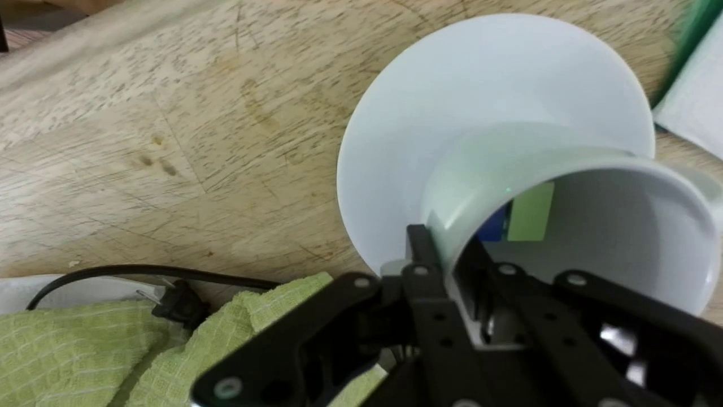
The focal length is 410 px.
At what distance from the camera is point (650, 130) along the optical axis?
21.3cm

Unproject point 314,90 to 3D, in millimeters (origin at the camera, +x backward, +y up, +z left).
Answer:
(-224, 62, 27)

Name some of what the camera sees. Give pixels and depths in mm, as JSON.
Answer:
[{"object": "plate", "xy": [446, 79], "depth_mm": 208}, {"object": "mug", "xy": [480, 175], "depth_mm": 154}, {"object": "black plug", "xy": [183, 306], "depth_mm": 262}, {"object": "green towel", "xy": [85, 345], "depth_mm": 245}]

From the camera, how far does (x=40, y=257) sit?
0.271m

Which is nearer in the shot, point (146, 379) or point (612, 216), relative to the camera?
point (612, 216)

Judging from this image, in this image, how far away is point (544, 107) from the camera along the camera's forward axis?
0.215 meters

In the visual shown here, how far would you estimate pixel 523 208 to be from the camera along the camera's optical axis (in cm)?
19.6

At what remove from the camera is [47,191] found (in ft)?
0.828

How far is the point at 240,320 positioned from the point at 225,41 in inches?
6.41

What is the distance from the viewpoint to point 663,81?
219 mm

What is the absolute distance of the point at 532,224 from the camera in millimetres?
201

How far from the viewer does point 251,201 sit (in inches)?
9.89

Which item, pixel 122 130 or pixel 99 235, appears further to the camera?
pixel 99 235

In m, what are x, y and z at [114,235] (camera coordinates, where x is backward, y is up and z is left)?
(-0.263, -0.019, 0.158)

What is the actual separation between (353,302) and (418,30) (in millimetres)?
155

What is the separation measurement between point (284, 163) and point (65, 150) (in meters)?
0.128

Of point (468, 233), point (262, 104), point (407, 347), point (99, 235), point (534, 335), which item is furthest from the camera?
point (99, 235)

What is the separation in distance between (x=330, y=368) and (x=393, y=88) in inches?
5.75
